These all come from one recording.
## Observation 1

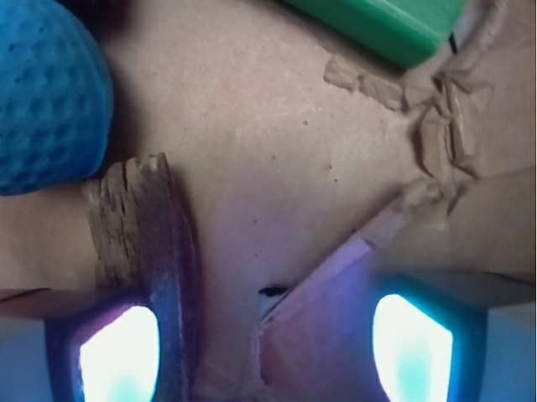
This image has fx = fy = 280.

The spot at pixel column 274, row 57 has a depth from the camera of 3.8 inches.
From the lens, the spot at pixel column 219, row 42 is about 3.8 inches away.
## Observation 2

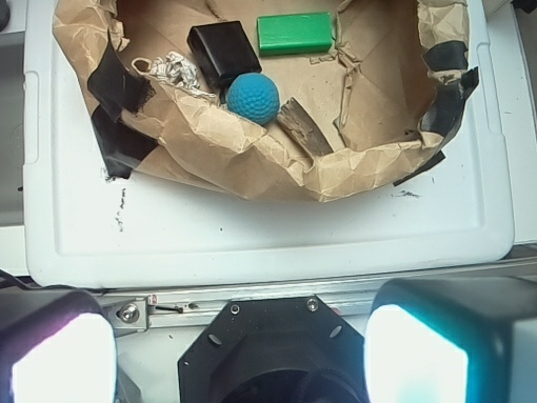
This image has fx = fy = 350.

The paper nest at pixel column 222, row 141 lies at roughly 7.3 inches from the camera.
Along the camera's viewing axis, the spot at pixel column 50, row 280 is 10.9 inches out.
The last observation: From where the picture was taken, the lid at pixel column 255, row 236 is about 11.5 inches away.
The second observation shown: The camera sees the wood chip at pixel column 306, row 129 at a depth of 11.2 inches.
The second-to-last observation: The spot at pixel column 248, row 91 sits 3.8 inches from the camera.
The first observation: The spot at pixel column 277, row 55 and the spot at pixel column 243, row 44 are 0.5 inches apart.
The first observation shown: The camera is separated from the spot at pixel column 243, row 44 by 3.8 inches.
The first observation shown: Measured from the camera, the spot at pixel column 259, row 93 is 3.8 inches away.
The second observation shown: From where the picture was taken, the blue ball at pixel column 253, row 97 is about 10.2 inches away.
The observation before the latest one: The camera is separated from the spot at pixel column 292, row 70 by 3.8 inches.
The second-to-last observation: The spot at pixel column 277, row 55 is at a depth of 3.8 inches.
